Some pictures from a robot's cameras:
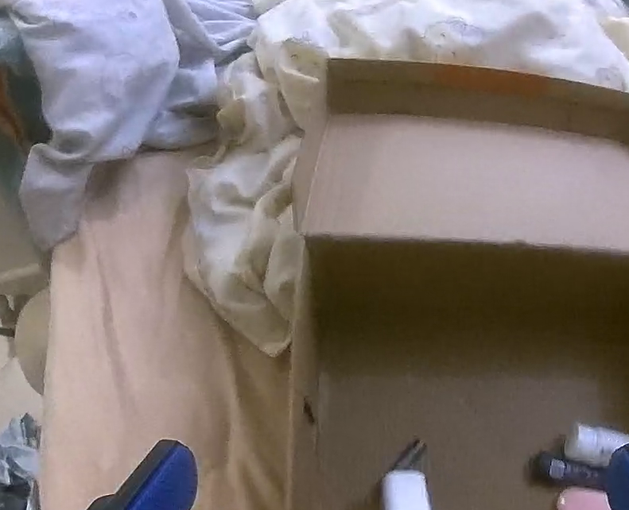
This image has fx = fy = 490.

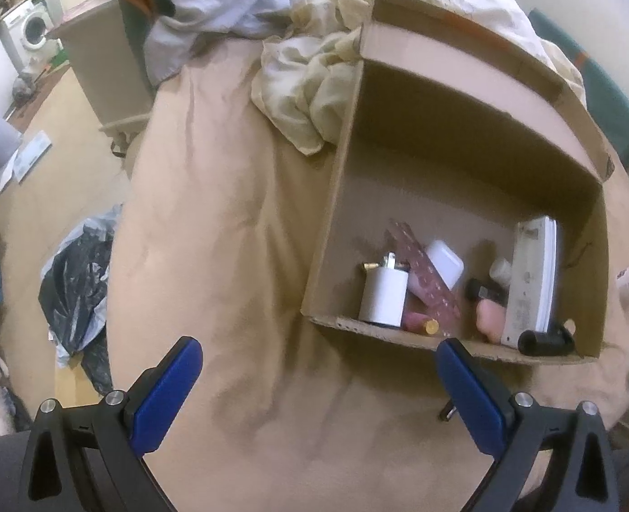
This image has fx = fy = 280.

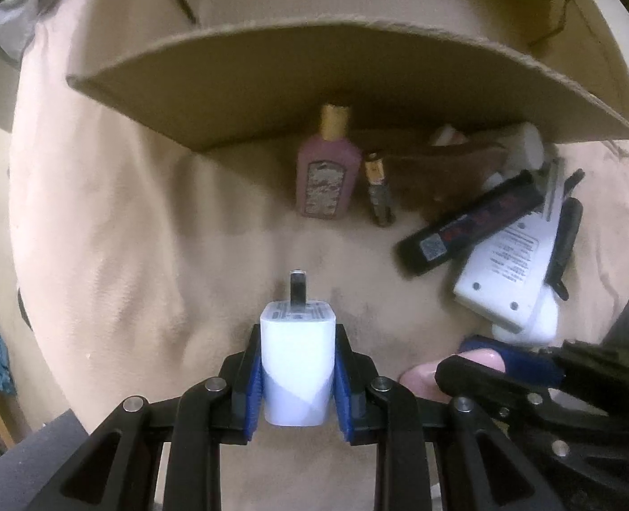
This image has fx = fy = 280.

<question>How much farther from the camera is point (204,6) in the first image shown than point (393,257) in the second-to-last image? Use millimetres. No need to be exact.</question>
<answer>397 mm.</answer>
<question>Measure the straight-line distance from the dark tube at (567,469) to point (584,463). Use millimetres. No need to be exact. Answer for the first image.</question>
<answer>13 mm.</answer>
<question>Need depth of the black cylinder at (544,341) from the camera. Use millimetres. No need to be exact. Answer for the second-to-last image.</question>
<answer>155 mm.</answer>
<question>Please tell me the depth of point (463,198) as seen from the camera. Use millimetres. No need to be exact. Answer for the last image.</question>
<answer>135 mm.</answer>
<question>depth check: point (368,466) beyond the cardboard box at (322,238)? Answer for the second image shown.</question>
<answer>Yes.</answer>
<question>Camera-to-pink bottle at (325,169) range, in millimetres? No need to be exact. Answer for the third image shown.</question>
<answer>108 mm.</answer>
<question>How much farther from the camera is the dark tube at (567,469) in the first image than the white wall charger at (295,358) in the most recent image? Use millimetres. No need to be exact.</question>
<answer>187 mm.</answer>
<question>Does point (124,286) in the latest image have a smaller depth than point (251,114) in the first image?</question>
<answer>Yes.</answer>
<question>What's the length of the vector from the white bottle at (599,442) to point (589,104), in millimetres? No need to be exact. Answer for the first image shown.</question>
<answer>284 mm.</answer>
